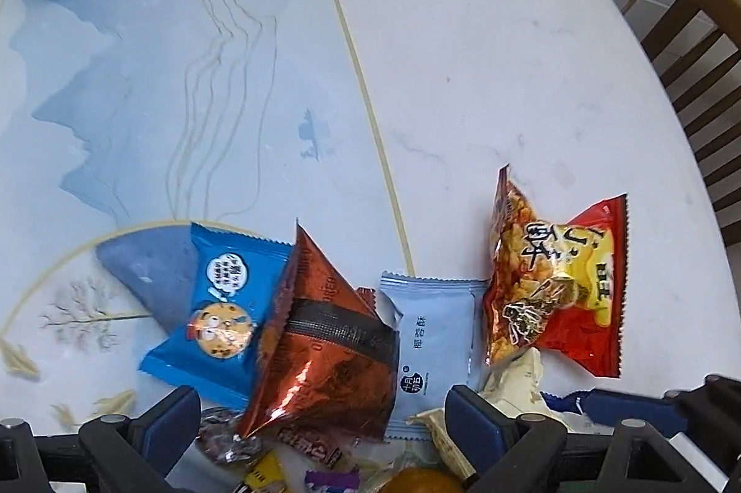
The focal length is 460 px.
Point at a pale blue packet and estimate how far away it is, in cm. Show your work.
Position in the image: (439, 315)
Edge pixels: (425, 438), (434, 278)
Size in the image = √((434 - 425)² + (438 - 278)²) = 160 px
Physical size ≈ 8.5 cm
Distance from the camera = focal length · physical size / size in the image = 460 · 8.5 / 160 = 24.4 cm
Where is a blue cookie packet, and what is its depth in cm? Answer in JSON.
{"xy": [210, 354], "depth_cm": 20.1}
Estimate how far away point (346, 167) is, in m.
0.271
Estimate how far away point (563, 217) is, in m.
0.280
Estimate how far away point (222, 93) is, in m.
0.276
